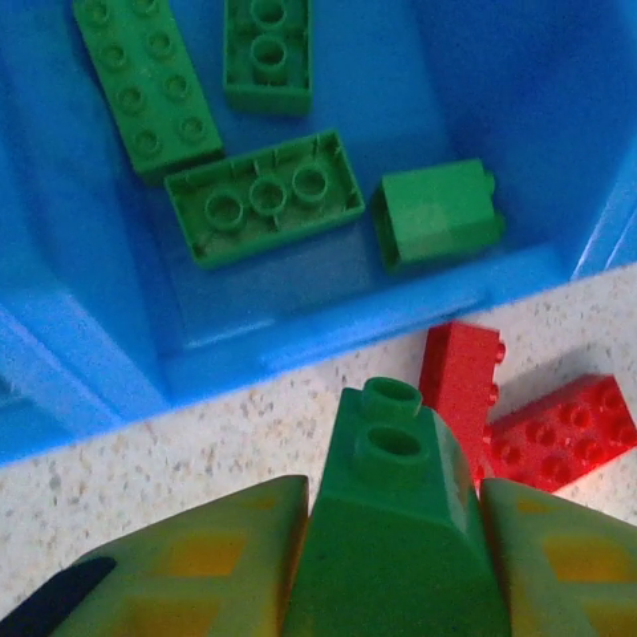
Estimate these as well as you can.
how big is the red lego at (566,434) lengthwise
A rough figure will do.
I'd say 65 mm.
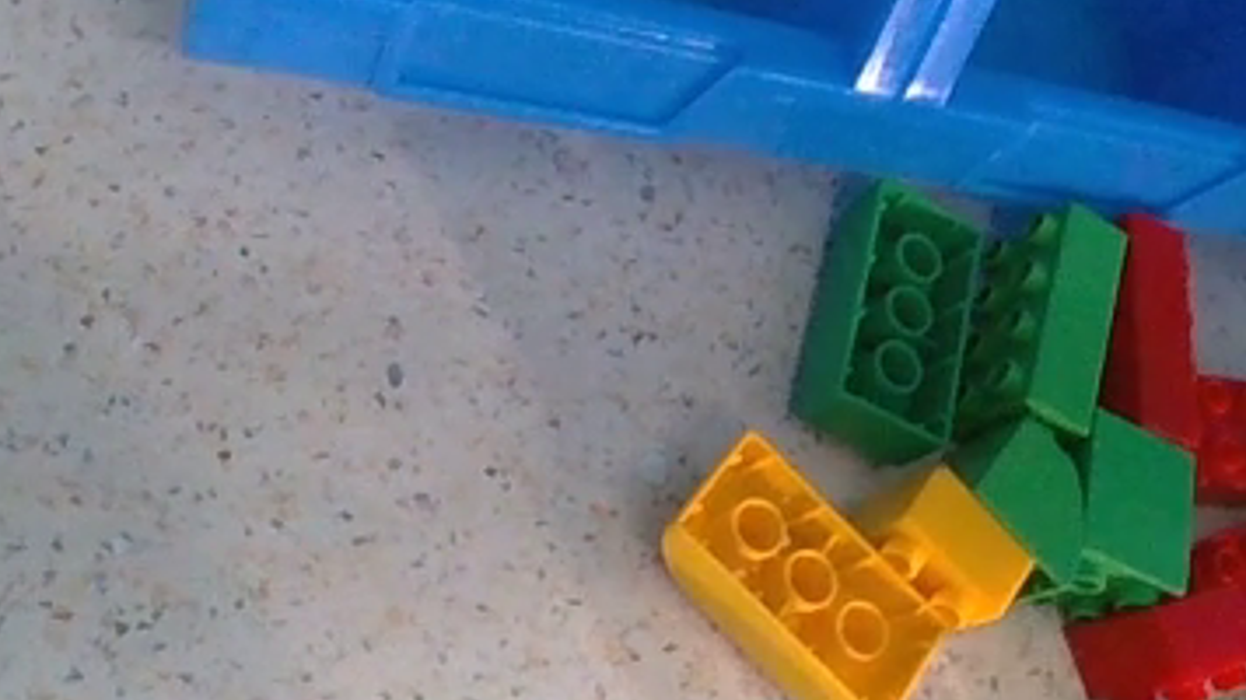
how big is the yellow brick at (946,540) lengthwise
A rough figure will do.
I'd say 36 mm.
